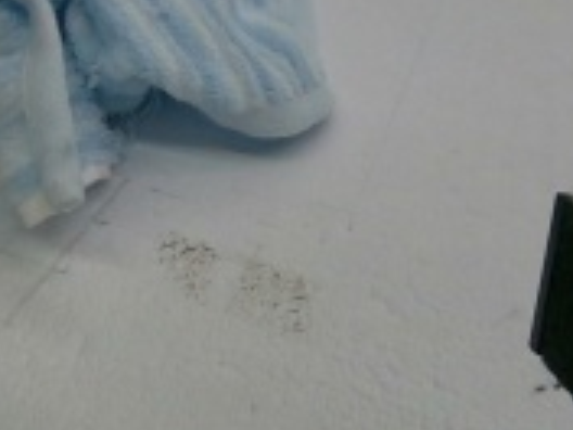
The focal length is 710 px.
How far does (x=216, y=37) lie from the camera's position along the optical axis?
0.792 ft

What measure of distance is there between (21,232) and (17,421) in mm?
71

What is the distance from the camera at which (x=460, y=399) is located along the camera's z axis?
178 millimetres

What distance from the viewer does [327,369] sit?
18.2 cm

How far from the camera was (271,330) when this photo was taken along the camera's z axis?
191 millimetres

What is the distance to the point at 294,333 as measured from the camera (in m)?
0.19

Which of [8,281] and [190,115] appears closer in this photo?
[8,281]

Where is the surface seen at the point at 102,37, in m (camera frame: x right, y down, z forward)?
(-0.062, -0.060, 0.231)

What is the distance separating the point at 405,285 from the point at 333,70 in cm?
12.2

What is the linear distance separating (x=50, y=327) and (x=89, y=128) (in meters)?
0.07

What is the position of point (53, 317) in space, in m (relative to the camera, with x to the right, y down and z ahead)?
(-0.065, 0.029, 0.190)

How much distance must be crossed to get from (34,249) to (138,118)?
0.08 m

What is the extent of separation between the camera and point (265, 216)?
8.91 inches

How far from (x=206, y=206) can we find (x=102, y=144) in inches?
1.66

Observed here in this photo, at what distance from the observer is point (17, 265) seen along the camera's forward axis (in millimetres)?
205

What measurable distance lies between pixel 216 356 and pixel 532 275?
9.2 centimetres

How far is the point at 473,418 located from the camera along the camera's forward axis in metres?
0.17

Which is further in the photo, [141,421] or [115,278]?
[115,278]

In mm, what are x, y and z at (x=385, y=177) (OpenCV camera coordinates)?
(31, -12, 242)

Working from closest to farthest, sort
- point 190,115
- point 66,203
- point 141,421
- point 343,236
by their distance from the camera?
point 141,421
point 66,203
point 343,236
point 190,115

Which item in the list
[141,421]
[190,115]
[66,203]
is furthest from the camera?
[190,115]

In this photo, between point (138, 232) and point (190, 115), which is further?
point (190, 115)

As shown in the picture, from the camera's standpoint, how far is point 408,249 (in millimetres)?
216
